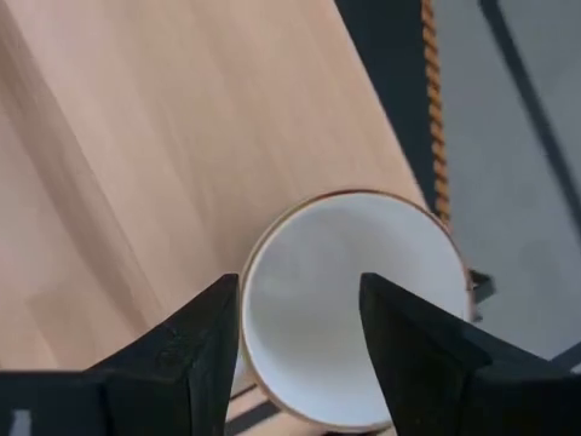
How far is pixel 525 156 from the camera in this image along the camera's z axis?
4.695 feet

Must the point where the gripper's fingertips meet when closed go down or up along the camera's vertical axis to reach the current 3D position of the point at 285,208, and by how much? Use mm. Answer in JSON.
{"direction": "up", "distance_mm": 25}

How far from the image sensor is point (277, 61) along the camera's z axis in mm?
267

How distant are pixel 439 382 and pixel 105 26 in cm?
27.2

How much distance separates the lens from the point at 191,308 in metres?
0.081

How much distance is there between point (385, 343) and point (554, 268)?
1655 millimetres

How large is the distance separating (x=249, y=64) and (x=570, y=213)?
1585 mm

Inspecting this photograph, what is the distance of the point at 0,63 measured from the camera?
1.178ft

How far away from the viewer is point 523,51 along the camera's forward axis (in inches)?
56.30

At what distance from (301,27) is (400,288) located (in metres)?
0.230

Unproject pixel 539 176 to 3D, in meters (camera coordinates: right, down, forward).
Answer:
(0.879, -0.148, 1.438)

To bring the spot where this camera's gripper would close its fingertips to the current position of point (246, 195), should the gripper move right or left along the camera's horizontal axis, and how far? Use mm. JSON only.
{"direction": "left", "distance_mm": 34}

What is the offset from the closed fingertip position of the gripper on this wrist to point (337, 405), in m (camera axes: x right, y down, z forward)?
(0.014, 0.052, 0.040)

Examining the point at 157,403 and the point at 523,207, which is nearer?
the point at 157,403

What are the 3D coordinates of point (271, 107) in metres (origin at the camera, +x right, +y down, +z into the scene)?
(-0.013, -0.075, 0.266)

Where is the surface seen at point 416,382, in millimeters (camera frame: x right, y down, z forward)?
(24, 32, 76)

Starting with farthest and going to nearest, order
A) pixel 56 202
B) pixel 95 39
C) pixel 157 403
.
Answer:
1. pixel 56 202
2. pixel 95 39
3. pixel 157 403

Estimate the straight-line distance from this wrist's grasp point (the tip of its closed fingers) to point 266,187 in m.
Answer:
0.162

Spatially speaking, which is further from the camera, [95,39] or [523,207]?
[523,207]

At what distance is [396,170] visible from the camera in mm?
287

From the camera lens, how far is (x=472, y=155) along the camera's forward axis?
1388 mm

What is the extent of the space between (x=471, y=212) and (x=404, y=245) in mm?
1348

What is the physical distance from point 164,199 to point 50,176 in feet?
0.638

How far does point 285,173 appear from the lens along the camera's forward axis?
0.268m

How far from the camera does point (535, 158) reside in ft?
4.717

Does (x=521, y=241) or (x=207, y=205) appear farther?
(x=521, y=241)

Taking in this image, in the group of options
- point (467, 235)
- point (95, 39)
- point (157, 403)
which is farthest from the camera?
point (467, 235)
